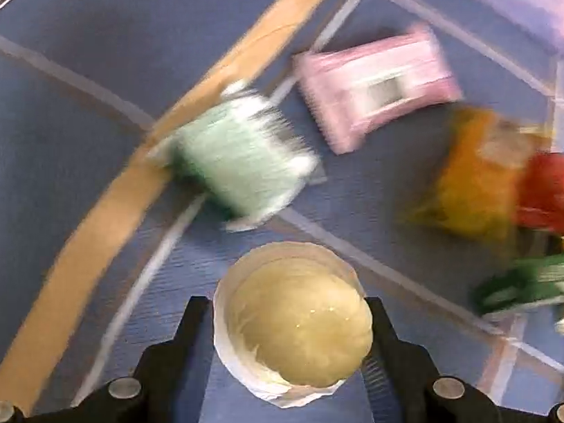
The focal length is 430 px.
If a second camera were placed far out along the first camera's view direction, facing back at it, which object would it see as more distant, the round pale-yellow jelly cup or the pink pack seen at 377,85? the round pale-yellow jelly cup
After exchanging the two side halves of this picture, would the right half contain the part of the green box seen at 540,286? no
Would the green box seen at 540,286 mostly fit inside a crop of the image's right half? yes
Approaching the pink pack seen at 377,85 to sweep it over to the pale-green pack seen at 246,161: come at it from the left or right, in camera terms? right
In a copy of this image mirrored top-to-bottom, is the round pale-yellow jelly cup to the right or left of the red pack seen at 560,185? left
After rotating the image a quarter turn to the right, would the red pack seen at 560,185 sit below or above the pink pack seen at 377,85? below
